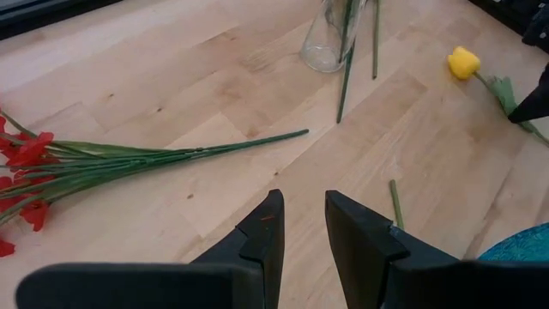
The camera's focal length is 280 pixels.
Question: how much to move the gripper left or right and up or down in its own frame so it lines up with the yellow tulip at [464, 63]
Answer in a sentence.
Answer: You'd move 0.259 metres right and 0.048 metres up.

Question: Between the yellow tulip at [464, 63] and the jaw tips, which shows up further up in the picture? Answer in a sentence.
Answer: In the picture, the yellow tulip at [464, 63] appears further up.

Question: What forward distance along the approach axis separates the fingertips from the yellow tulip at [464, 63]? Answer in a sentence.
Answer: That'd be 0.323 metres.

